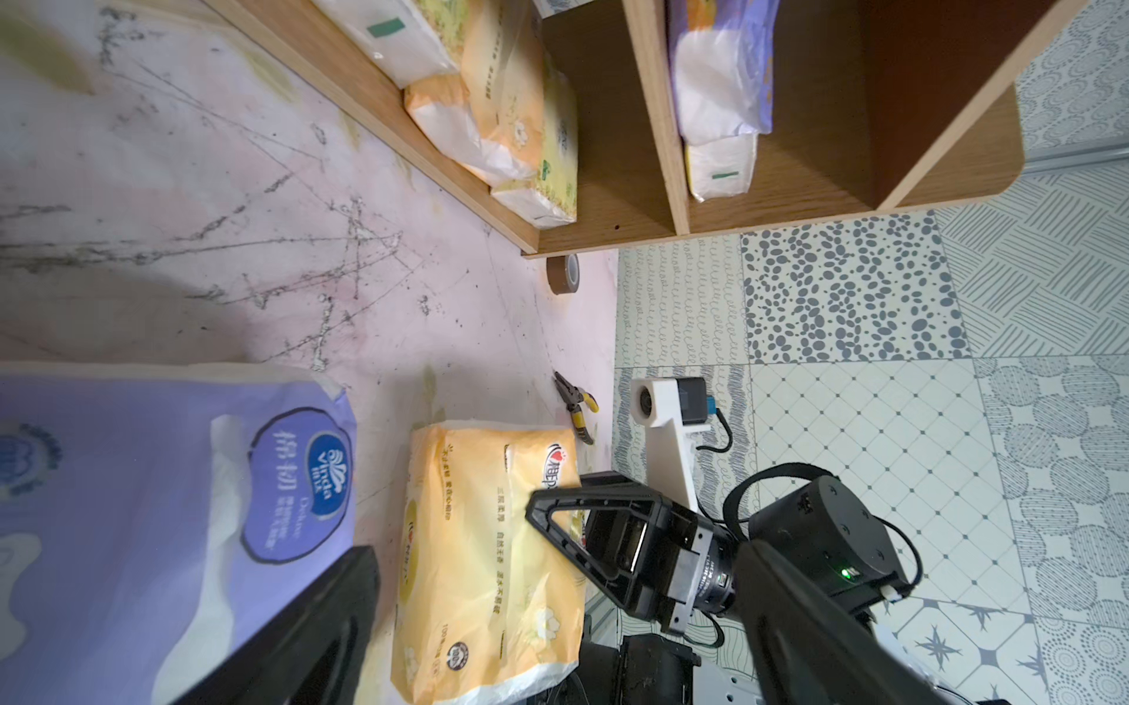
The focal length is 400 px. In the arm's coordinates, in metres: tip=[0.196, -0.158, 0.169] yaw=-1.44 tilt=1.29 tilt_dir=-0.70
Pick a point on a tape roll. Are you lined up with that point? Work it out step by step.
Tape roll: at (562, 268)
Going straight down, the gripper lands at: (299, 537)
Gap right in the image ~ 0.329 m
Gap up in the image ~ 0.225 m
Image right, in the arm's axes = (cos(yaw), sin(yaw)) = (cos(-1.44), sin(-1.44)) = (0.130, -0.991)
Image up, in the arm's axes = (-sin(yaw), cos(yaw)) = (0.991, 0.130)
Move = gap right * image right + gap up * image up = 0.329 * (0.130, -0.991) + 0.225 * (0.991, 0.130) = (0.266, -0.297) m
Target = tip + move = (0.196, -0.158) + (0.266, -0.297) = (0.462, -0.455) m
Distance to move = sqrt(0.266**2 + (-0.297)**2) = 0.399 m
Lined up (within 0.02 m)? 0.399 >= 0.02, so no
